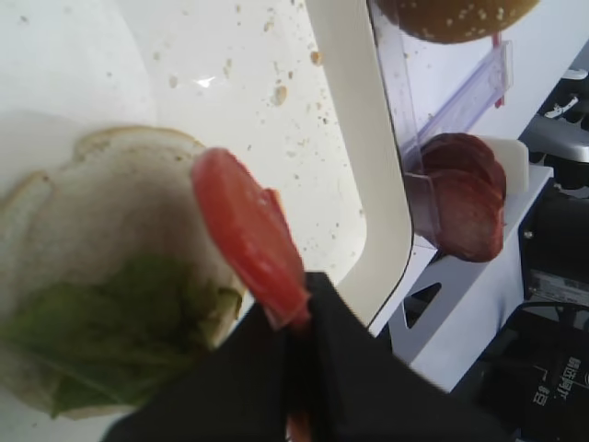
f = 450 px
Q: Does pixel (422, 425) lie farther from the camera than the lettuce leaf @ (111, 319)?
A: No.
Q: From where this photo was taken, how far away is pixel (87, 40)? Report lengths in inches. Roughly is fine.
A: 5 in or so.
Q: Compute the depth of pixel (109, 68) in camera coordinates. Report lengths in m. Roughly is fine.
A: I'd say 0.13 m.
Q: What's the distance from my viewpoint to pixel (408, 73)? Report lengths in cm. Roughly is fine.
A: About 26 cm from the camera.
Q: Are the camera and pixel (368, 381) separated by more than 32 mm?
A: Yes.
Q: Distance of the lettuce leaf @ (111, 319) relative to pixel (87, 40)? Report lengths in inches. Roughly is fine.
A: About 3 in.
